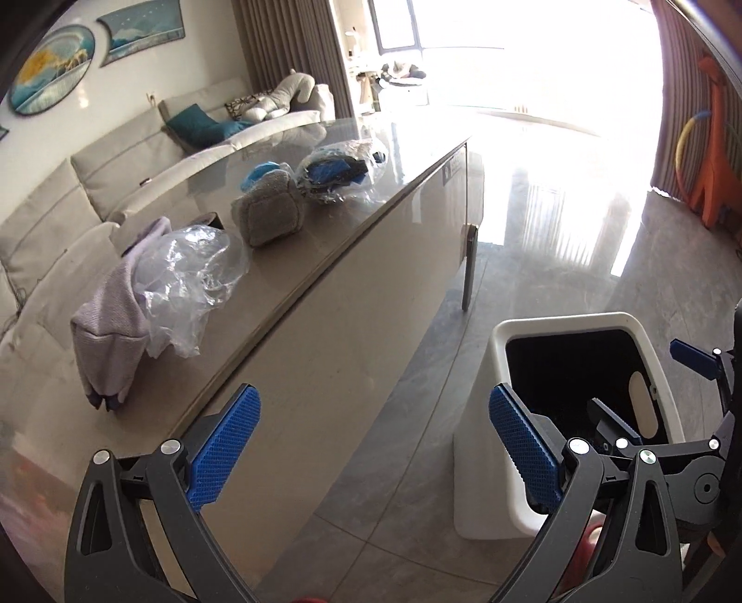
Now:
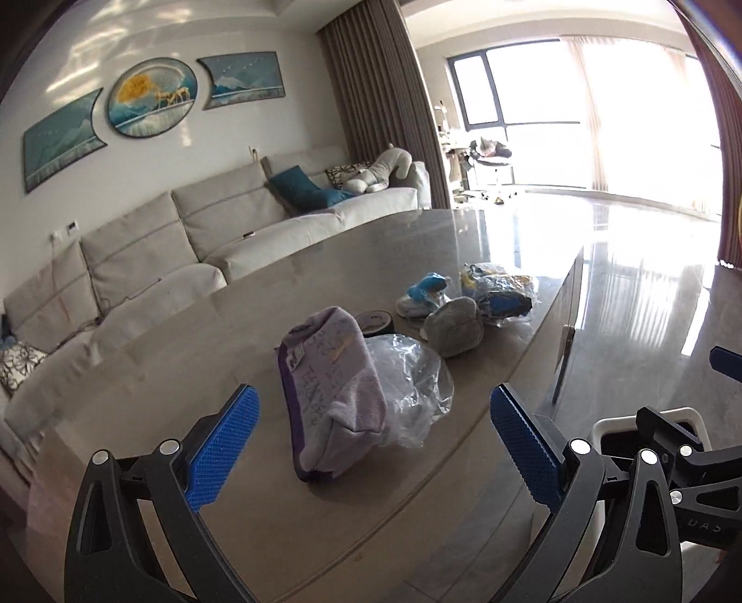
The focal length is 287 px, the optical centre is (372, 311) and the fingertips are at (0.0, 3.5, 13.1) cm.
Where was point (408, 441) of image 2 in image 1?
[183, 347]
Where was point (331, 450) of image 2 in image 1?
[87, 364]
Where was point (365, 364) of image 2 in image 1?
[128, 254]
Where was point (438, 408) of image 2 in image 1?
[203, 298]
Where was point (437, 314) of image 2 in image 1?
[245, 195]
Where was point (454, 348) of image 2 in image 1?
[264, 231]
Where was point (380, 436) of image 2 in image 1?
[140, 341]
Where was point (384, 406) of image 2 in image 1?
[131, 300]
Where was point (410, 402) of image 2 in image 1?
[162, 294]
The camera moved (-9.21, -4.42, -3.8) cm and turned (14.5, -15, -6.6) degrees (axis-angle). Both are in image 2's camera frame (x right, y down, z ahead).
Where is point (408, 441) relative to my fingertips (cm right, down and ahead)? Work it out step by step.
In image 1: (183, 347)
Lens distortion: too large to triangulate
Depth by eye ~ 17.1 cm
Right of the camera ~ 2.3 cm
Down from the camera ~ 8.4 cm
Offset = (right, down, depth) - fingertips = (2.3, 8.4, 17.1) - (0.0, 3.5, 13.1) = (2.3, 4.9, 4.0) cm
If I closed now, would that point be between the fingertips? no
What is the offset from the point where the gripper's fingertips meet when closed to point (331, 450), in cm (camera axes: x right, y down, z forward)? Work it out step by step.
In image 1: (87, 364)
Lens distortion: too large to triangulate
Depth by eye ~ 15.0 cm
Right of the camera ~ -2.4 cm
Down from the camera ~ 8.0 cm
Offset = (right, down, depth) - fingertips = (-2.4, 8.0, 15.0) - (0.0, 3.5, 13.1) = (-2.4, 4.5, 1.9) cm
If I closed now, would that point be between the fingertips? no
